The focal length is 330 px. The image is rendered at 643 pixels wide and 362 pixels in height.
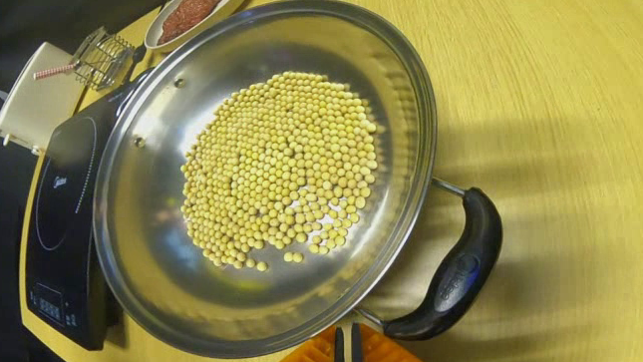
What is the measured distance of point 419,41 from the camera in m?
0.26

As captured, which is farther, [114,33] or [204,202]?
[114,33]

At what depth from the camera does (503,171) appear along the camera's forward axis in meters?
0.19

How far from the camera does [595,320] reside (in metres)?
0.13

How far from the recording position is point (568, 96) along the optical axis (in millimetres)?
186

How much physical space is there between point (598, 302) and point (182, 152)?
35.8 centimetres

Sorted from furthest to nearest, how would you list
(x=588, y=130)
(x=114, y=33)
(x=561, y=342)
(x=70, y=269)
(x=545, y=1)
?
1. (x=114, y=33)
2. (x=70, y=269)
3. (x=545, y=1)
4. (x=588, y=130)
5. (x=561, y=342)

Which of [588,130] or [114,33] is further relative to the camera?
[114,33]

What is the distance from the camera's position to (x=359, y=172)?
0.21 metres

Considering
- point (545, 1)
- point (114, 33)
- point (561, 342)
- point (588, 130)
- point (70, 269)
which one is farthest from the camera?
point (114, 33)

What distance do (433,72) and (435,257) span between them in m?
0.17

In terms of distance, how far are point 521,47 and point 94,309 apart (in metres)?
0.50

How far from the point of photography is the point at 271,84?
0.865 feet

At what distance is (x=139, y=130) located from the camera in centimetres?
26.9

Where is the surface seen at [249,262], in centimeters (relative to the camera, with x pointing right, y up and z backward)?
(-5.2, -6.6, -21.7)

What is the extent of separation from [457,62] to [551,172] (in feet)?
0.42

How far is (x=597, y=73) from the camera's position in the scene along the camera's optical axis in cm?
17.9

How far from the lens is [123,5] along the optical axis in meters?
0.52

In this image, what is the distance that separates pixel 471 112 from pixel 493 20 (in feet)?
0.42

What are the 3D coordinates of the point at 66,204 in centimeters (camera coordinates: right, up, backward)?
(-32.0, -2.8, -30.5)

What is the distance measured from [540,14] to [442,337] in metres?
0.33

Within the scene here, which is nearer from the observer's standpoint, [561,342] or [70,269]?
[561,342]

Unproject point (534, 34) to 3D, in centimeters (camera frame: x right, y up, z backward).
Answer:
(18.9, 15.5, -21.4)
